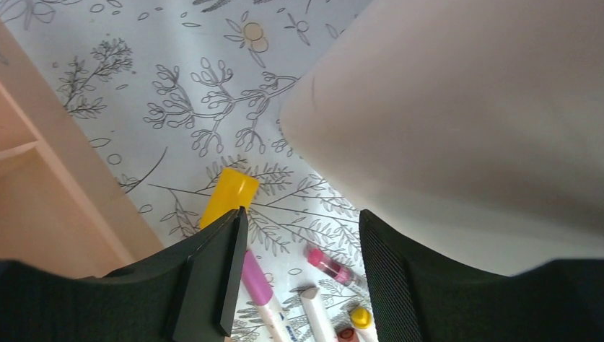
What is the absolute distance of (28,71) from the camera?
0.465ft

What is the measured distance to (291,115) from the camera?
16.9 cm

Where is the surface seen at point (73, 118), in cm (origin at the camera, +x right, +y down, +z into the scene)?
(-11.6, -2.7, 15.8)

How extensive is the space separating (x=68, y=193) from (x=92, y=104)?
0.173 feet

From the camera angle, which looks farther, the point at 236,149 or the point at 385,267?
the point at 236,149

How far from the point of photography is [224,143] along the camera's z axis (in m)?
0.175

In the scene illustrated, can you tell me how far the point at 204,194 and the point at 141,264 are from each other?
9.4cm

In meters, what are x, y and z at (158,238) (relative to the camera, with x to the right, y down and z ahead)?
(-0.078, 0.037, 0.169)

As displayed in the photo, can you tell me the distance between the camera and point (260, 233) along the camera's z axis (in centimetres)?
18.2

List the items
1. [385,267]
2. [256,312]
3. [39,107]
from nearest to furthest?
[385,267] → [39,107] → [256,312]

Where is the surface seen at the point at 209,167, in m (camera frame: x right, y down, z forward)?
(-0.051, -0.002, 0.174)

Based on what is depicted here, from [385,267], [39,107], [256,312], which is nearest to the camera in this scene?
[385,267]

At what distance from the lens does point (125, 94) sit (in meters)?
0.162

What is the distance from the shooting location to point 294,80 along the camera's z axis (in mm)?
182

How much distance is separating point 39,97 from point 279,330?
16.6 centimetres

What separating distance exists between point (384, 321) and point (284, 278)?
0.094 metres

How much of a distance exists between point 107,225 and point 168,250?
0.051 meters

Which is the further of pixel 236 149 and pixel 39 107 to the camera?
pixel 236 149

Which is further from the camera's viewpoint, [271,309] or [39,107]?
[271,309]

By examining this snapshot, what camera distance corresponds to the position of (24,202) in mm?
132

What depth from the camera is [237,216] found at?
0.133 m

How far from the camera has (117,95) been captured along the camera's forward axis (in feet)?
0.530

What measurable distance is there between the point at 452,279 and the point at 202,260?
65mm
